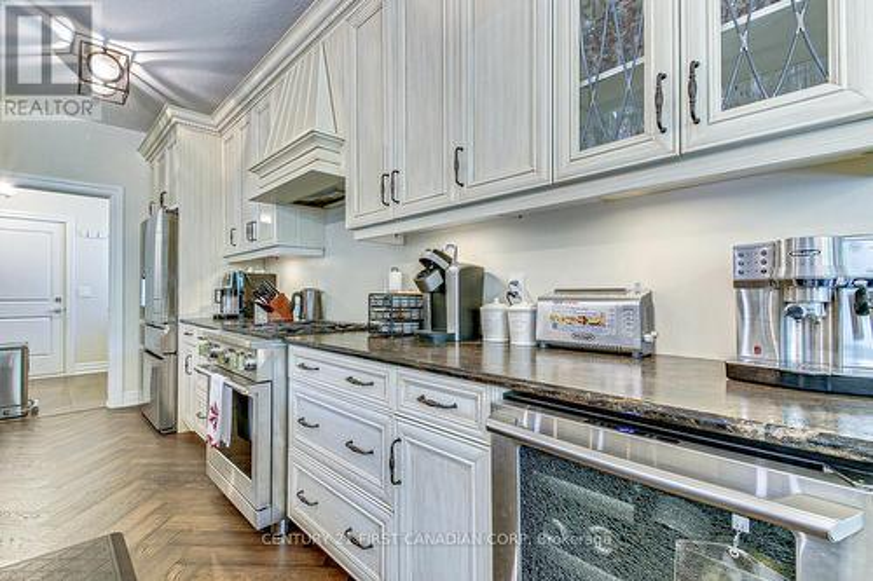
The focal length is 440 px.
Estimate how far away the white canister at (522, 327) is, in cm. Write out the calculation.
Endpoints: (521, 302), (521, 346)
True size ≈ 16.9 cm
Apparent size = 346 - 302 = 44 px
Depth = focal length * true size / apparent size = 440 * 16.9 / 44 = 169.0 cm
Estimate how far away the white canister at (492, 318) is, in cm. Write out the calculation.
Endpoints: (496, 298), (497, 343)
True size ≈ 18.7 cm
Apparent size = sqrt((497 - 496)^2 + (343 - 298)^2) = 45 px
Depth = focal length * true size / apparent size = 440 * 18.7 / 45 = 182.8 cm
